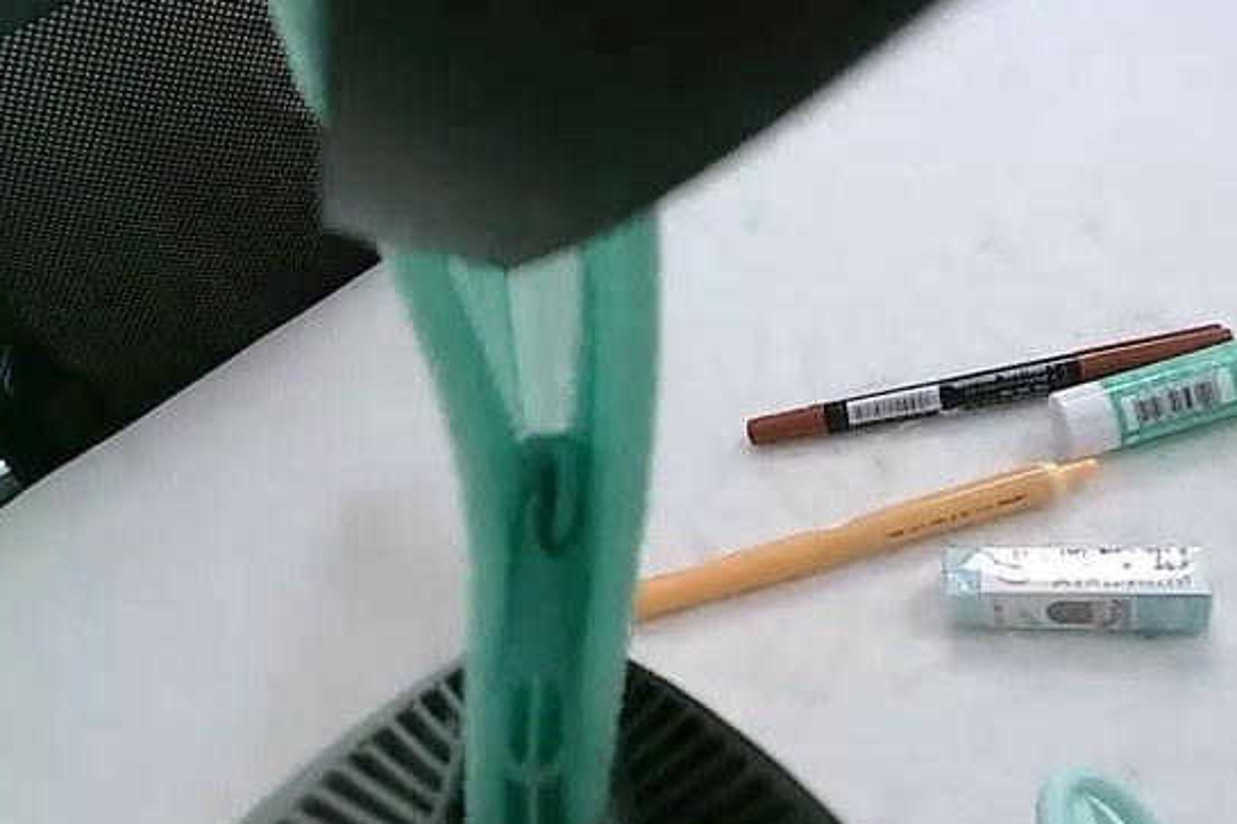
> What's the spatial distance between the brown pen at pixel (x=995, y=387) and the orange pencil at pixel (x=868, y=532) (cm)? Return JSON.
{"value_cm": 6.2}
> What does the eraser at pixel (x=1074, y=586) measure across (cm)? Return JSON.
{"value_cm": 2.0}
